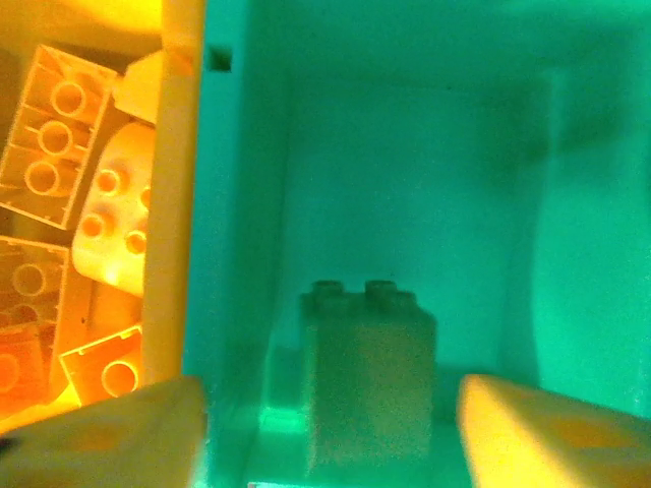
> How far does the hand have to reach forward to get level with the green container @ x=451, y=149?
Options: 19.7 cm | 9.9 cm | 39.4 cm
9.9 cm
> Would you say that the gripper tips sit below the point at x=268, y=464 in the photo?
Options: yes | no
no
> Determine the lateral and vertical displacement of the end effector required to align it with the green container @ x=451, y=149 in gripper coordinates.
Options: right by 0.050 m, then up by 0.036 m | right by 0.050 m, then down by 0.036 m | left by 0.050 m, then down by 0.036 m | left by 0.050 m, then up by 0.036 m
right by 0.050 m, then up by 0.036 m
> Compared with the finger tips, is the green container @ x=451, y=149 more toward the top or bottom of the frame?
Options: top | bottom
top
